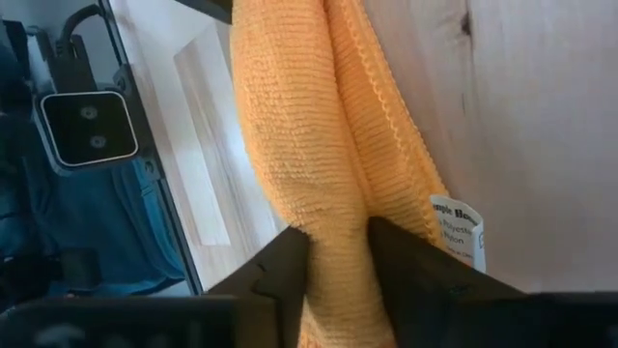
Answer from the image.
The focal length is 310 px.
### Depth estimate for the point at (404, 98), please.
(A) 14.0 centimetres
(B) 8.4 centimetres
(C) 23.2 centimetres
(B)

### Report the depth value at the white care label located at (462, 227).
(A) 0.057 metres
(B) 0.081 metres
(B)

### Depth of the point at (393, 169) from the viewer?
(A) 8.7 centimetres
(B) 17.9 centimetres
(A)

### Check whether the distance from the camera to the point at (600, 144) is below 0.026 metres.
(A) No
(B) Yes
(A)

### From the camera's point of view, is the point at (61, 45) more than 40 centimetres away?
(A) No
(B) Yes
(A)

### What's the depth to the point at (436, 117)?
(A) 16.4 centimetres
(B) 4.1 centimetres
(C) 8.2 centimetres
(C)

